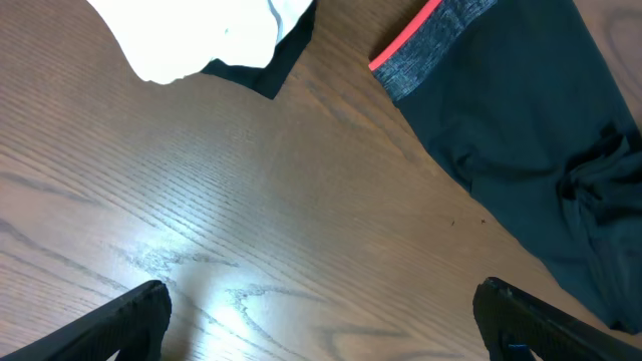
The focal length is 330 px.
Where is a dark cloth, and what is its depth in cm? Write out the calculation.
Location: (514, 109)
Endpoints: (492, 213), (617, 88)
Apparent span = √((617 − 492)² + (213 − 88)²) = 177 px
Actual span ≈ 19.8 cm
Distance = focal length × actual span / apparent span = 330 × 19.8 / 177 = 36.9 cm
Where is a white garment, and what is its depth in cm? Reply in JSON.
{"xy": [175, 34], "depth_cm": 24.5}
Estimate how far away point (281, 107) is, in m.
0.321
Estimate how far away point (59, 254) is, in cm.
31.3
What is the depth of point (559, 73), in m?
0.350
